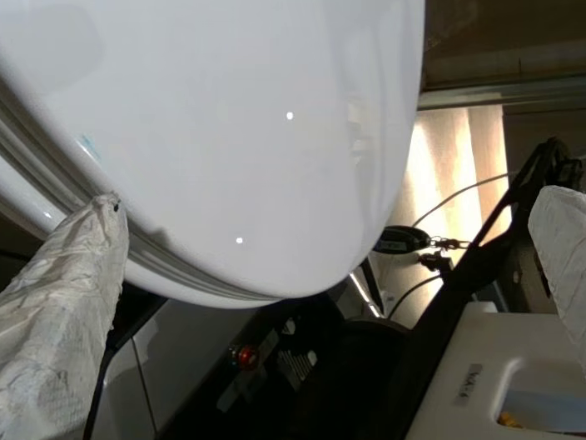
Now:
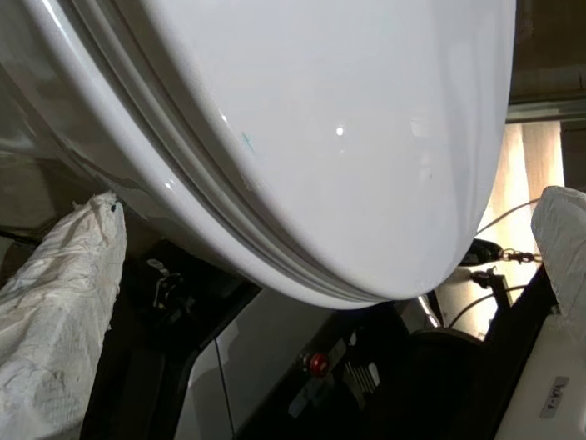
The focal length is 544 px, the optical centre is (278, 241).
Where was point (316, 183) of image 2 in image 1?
[183, 184]
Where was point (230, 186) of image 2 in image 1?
[80, 190]
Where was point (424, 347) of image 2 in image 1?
[354, 336]
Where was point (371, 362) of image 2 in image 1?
[310, 350]
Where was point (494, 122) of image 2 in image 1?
[404, 112]
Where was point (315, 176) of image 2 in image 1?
[180, 176]
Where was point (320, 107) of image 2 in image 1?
[183, 102]
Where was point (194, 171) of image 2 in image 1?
[38, 175]
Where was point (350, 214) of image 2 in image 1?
[227, 214]
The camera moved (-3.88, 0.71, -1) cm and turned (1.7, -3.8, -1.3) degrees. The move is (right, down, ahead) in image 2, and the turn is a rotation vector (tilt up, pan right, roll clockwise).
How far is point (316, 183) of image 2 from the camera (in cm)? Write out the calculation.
Same point in image 1: (183, 184)
Lens distortion: small
With the camera's turn undone = (183, 184) rotated by (-1.7, 3.8, 1.3) degrees = (221, 199)
Shift in x = 221 - 316 = -95 px
Pixels from centre = 221 - 278 = -57 px
Depth = (focal length × move right - pixels from centre × move ahead) / shift = (544 × (-3.88) - (-57) × (-1)) / (-95) = (-2110.72 - 57) / (-95) = -2167.72 / (-95) = 22.8 cm
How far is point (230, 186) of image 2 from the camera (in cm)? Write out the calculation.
Same point in image 1: (80, 190)
Lens distortion: small
With the camera's turn undone = (80, 190) rotated by (-1.7, 3.8, 1.3) degrees = (121, 203)
Shift in x = 121 - 230 = -109 px
Pixels from centre = 121 - 278 = -157 px
Depth = (focal length × move right - pixels from centre × move ahead) / shift = (544 × (-3.88) - (-157) × (-1)) / (-109) = (-2110.72 - 157) / (-109) = -2267.72 / (-109) = 20.8 cm
